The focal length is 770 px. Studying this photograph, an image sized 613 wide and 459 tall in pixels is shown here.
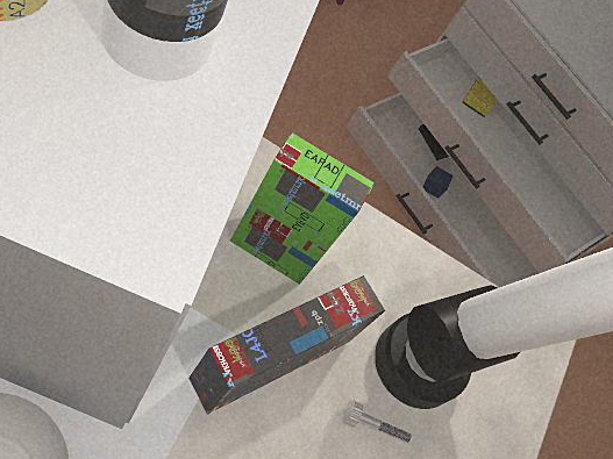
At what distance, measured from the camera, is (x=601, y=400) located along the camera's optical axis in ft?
6.457

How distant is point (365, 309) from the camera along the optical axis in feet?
2.342

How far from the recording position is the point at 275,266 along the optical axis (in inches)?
31.81

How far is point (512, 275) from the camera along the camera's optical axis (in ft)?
6.691

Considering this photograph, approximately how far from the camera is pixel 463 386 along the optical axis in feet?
2.571

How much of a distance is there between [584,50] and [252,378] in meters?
1.346

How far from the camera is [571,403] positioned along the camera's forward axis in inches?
76.23

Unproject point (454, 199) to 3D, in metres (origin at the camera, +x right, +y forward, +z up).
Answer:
(0.391, 2.092, 0.081)

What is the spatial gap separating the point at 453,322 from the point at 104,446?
0.326 meters

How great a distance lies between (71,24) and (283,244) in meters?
0.338

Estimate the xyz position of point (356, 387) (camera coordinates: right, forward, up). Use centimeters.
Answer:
(4.9, 78.4, -15.8)

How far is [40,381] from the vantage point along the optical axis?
2.114ft

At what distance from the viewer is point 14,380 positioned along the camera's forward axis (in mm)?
668

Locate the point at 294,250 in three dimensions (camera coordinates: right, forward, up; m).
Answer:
(-0.012, 0.766, -0.021)

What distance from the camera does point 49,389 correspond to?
2.154 feet
